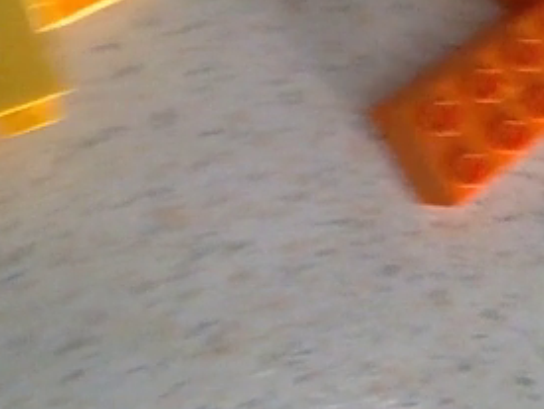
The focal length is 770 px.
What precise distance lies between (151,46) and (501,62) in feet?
0.305

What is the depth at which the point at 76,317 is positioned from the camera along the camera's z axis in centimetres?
18.5

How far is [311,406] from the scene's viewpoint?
21.1 centimetres

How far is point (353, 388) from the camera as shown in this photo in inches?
8.49

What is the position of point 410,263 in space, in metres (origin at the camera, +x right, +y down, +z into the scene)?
(0.039, 0.017, 0.220)

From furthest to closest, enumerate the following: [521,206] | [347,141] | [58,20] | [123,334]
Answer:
[521,206] > [347,141] > [123,334] > [58,20]

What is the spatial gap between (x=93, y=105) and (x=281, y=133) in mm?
49

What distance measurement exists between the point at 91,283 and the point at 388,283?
82 millimetres

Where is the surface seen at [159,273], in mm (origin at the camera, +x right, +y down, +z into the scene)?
(-28, 17, 192)

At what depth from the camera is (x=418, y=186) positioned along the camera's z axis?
21.3cm

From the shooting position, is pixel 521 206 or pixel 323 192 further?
pixel 521 206

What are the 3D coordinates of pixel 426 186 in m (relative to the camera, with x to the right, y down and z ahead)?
(0.042, -0.005, 0.210)

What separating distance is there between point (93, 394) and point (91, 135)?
6.2 centimetres

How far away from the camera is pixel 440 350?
22.6 centimetres

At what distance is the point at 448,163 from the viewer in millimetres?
199

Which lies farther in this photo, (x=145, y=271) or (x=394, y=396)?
(x=394, y=396)

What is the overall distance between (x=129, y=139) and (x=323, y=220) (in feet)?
0.186

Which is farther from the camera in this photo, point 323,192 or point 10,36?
point 323,192

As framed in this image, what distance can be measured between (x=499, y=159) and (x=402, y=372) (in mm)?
67

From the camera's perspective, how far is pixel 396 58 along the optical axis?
0.702 feet

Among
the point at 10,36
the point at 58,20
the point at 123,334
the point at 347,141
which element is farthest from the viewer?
the point at 347,141

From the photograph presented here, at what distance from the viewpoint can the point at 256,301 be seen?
0.665 feet

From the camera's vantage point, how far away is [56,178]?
18.1 centimetres
